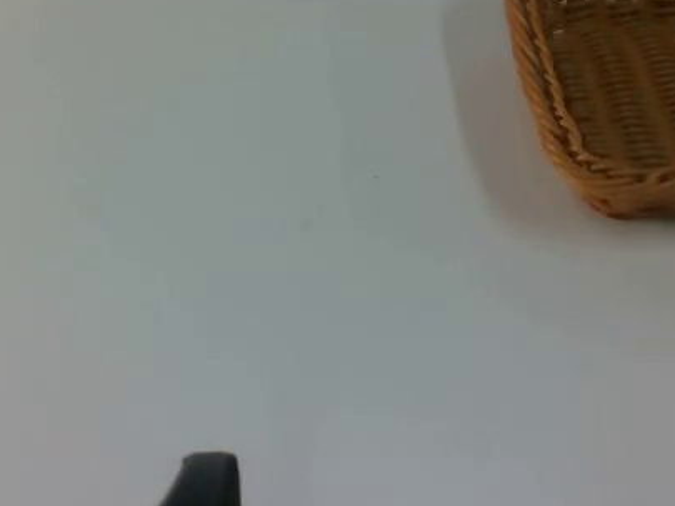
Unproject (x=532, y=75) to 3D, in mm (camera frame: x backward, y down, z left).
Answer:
(-517, -88, -97)

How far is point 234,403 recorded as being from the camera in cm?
46.2

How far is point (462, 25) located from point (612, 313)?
22.6cm

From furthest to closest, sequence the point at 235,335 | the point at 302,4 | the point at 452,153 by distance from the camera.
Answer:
the point at 302,4
the point at 452,153
the point at 235,335

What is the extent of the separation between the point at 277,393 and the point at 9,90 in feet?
0.87

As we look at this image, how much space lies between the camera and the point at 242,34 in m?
0.63

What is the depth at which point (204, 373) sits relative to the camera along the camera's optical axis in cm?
47.2

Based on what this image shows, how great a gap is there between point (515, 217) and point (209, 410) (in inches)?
7.52

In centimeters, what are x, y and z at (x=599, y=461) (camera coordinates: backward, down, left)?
(-44.7, 8.9, -11.1)

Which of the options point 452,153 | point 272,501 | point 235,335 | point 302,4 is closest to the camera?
point 272,501

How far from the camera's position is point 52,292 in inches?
19.71

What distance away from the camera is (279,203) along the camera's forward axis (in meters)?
0.54

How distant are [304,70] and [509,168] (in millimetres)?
139

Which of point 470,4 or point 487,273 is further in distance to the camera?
point 470,4

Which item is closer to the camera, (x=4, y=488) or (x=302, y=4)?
(x=4, y=488)

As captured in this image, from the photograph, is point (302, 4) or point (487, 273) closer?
point (487, 273)

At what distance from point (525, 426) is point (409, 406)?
0.05 meters

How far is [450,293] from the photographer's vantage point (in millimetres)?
504

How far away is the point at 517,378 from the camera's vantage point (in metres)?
0.47

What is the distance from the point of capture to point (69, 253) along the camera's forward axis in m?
0.52

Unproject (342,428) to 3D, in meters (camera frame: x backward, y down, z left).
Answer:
(-0.455, 0.078, -0.002)

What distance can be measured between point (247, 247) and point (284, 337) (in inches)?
2.34

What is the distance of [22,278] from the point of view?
1.659 ft
